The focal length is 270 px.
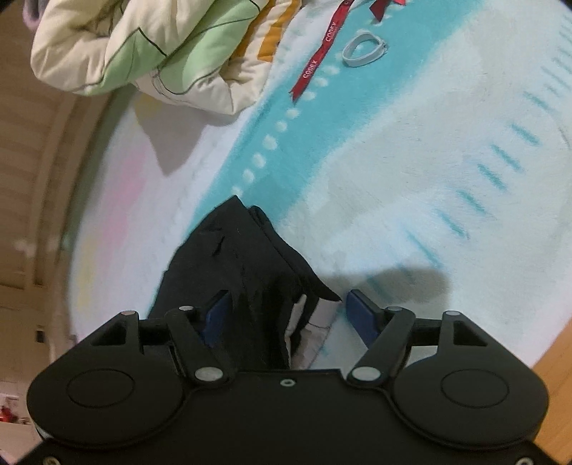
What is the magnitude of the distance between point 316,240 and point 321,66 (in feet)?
0.54

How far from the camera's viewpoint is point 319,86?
209mm

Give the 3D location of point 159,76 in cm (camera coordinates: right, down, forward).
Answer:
(-15.9, -19.9, 25.2)

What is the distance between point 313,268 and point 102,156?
1031mm

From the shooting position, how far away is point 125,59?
0.532 ft

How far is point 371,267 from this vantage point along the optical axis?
0.16m

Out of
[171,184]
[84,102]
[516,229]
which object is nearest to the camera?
[516,229]

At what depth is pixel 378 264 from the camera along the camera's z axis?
0.16 meters

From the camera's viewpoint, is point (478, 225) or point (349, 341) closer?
point (478, 225)

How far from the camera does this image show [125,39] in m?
0.15

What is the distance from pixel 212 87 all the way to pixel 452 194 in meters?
0.24

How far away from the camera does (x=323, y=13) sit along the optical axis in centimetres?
22.0

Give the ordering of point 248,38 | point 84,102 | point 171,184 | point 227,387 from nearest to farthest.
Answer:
point 227,387, point 248,38, point 171,184, point 84,102

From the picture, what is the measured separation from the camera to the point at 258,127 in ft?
0.80

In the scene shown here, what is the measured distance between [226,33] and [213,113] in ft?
0.37

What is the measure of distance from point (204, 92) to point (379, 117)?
175mm

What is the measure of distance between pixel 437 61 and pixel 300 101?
12.5 cm

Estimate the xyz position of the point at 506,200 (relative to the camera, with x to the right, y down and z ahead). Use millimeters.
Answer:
(123, -23, 115)

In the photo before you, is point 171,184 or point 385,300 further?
point 171,184

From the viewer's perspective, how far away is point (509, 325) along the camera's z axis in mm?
104

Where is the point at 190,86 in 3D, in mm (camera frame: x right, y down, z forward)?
(-103, -159, 228)

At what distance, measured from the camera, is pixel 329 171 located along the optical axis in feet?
0.62

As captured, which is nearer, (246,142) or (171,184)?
(246,142)
